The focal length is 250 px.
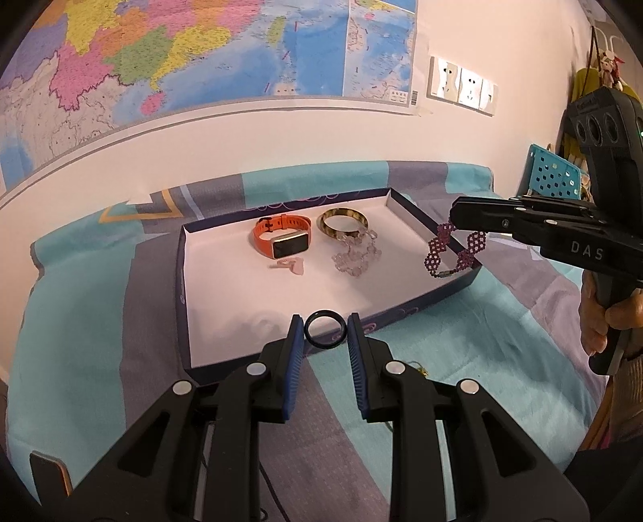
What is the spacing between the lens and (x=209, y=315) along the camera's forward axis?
0.664ft

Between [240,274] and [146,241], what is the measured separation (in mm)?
163

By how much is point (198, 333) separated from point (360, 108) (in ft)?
1.256

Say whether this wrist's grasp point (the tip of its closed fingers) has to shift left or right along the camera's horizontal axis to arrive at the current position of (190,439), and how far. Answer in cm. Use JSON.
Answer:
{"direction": "left", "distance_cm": 3.8}

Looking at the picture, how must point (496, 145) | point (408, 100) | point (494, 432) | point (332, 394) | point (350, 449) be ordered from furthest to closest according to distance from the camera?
point (496, 145) → point (408, 100) → point (332, 394) → point (350, 449) → point (494, 432)

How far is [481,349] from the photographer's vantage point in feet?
0.616

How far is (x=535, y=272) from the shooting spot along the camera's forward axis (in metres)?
0.274

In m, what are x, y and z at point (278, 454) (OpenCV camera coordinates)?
(-0.030, 0.130, 0.124)

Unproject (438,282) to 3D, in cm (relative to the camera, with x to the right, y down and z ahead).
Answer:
(12.7, 2.7, 25.2)

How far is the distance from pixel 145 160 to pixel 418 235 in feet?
1.311

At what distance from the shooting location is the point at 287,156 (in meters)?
0.354

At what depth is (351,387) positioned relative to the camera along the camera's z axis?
0.167 metres

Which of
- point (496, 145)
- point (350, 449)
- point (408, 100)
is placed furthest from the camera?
point (496, 145)

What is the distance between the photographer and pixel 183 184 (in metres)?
0.310

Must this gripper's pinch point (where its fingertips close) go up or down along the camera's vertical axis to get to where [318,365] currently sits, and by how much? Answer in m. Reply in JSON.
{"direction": "down", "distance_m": 0.048}

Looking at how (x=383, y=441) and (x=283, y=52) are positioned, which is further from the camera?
(x=283, y=52)

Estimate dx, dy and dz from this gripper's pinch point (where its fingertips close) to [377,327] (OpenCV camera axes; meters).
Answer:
(0.046, 0.023, 0.070)

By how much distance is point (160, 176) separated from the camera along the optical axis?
286 mm

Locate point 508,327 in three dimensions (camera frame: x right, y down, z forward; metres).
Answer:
(0.200, 0.075, 0.204)

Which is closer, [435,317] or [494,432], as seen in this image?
[494,432]

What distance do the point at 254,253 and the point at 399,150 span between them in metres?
0.334

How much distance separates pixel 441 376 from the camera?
171 mm

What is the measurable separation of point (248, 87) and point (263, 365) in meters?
0.336

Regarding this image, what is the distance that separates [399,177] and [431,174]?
0.296 feet

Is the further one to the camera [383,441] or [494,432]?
[383,441]

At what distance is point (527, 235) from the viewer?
0.342 ft

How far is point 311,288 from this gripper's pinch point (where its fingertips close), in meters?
0.107
